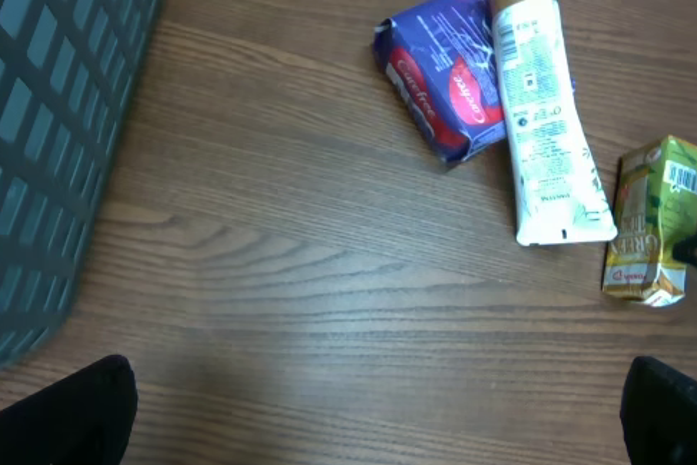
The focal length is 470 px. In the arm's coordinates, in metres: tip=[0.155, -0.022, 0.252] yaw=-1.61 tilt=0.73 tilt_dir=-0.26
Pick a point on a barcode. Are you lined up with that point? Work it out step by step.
Barcode: at (681, 176)
Where the gripper would land if lowered vertically: (300, 348)
Gap right in the picture ~ 0.296 m
Gap up in the picture ~ 0.138 m
Picture right, in the arm's axes = (cos(yaw), sin(yaw)) = (cos(-1.61), sin(-1.61)) = (-0.039, -0.999)
Picture up, in the arm's axes = (-sin(yaw), cos(yaw)) = (0.999, -0.039)
Move = gap right * picture right + gap up * picture up = 0.296 * (-0.039, -0.999) + 0.138 * (0.999, -0.039) = (0.126, -0.301) m
New position = tip + move = (0.155, -0.022) + (0.126, -0.301) = (0.281, -0.323) m
Length of the move = sqrt(0.126**2 + (-0.301)**2) = 0.326 m
Lined up (within 0.02 m)? 0.326 >= 0.02, so no
